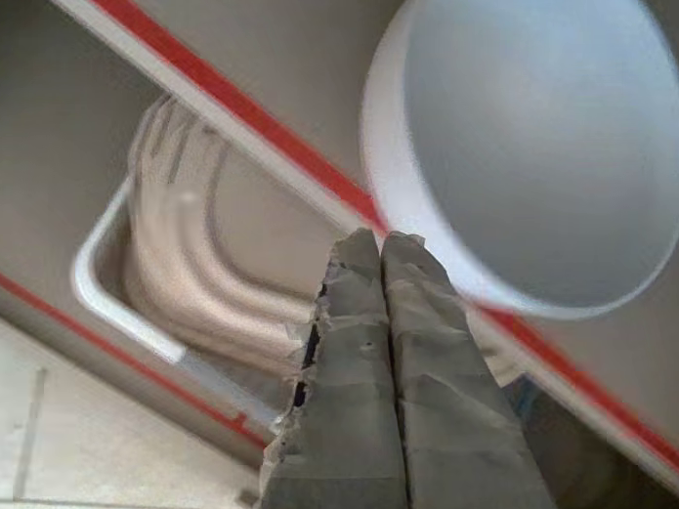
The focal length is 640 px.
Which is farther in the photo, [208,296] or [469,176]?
[208,296]

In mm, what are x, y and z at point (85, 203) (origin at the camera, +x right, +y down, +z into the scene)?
(-235, -47, 585)

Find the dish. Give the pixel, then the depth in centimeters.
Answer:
[541,130], 23.8 centimeters

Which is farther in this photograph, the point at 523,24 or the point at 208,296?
the point at 208,296

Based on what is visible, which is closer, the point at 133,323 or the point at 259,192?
the point at 259,192

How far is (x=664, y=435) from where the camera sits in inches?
11.26

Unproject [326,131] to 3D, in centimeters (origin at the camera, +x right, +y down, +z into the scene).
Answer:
(-0.5, -4.4, 23.0)

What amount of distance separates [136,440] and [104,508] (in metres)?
0.07

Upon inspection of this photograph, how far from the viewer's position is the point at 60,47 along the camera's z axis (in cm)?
60.0

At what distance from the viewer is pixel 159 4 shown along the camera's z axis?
0.680 feet

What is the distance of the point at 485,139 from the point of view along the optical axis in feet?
0.78

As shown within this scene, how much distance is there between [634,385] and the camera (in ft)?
0.92

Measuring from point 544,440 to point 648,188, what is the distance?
38.4cm

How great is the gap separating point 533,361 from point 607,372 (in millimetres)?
36

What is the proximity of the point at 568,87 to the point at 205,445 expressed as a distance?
460 millimetres

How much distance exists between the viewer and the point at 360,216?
0.759 ft

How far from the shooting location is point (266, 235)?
318 millimetres

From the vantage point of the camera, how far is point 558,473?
21.28 inches
